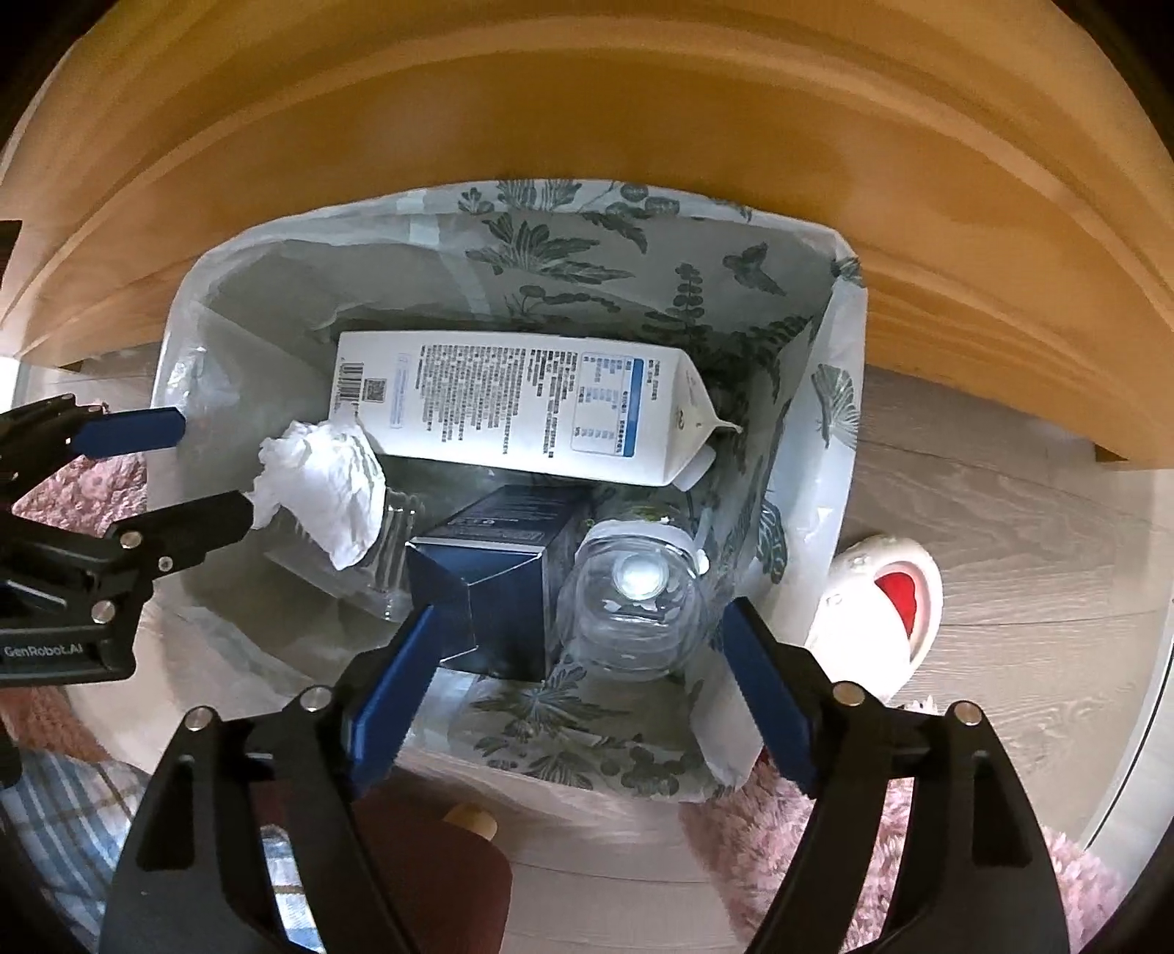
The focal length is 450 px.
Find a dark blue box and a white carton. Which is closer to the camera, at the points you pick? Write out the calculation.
Dark blue box: at (491, 568), depth ~ 17.3 cm
White carton: at (593, 409), depth ~ 21.8 cm
Compare the depths: 17.3 < 21.8
Closer: dark blue box
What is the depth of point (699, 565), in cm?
21.8
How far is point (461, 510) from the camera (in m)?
0.23
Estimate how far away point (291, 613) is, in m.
0.18
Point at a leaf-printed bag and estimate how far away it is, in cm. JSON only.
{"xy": [764, 296], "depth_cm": 15.4}
